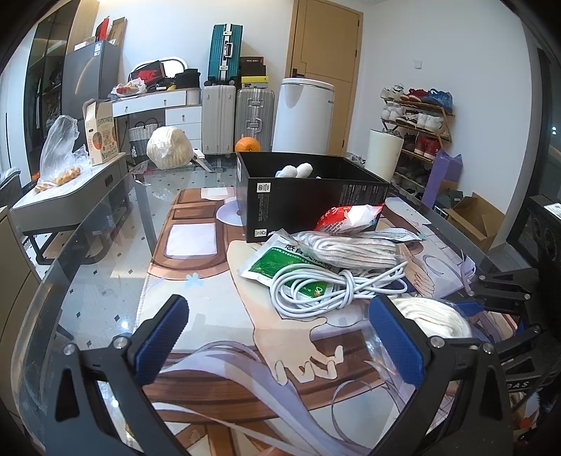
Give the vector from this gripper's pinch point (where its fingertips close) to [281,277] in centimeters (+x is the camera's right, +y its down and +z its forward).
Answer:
(0.2, 0.0, 3.4)

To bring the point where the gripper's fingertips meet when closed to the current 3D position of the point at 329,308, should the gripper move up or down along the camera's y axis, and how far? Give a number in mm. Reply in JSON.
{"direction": "down", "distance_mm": 24}

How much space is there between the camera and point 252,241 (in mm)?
233

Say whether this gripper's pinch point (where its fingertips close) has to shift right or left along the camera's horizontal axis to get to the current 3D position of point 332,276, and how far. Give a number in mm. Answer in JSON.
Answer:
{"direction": "right", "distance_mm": 42}

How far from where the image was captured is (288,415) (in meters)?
0.094

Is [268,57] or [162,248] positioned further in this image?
[268,57]

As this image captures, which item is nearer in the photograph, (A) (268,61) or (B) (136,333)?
(B) (136,333)

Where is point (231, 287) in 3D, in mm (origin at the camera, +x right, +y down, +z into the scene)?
(-41, 46, 179)

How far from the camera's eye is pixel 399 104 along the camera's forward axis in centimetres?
139.4

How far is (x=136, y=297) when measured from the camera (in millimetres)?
152

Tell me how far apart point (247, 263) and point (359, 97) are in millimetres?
2800

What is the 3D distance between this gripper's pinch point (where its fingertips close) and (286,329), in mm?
41

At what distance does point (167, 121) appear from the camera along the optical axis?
155.6 centimetres

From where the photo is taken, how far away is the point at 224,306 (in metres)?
0.161

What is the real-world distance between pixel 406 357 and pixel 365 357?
0.076 m

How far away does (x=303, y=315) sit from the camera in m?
0.156

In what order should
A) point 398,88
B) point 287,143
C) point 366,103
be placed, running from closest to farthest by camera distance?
point 287,143, point 398,88, point 366,103

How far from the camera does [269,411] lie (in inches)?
3.72

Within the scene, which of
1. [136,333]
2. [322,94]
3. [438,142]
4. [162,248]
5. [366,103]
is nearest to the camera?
[136,333]

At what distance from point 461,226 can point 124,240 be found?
1.466m

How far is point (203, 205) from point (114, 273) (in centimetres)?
16.4

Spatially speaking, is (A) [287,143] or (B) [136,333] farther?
(A) [287,143]

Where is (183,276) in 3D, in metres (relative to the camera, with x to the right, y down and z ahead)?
(-0.088, 0.039, 0.180)

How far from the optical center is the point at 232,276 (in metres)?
0.189

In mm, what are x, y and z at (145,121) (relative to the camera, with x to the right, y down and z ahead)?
(-1343, -1123, 1640)

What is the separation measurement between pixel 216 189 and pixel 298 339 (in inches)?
11.09

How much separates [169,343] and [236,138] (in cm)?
199.6
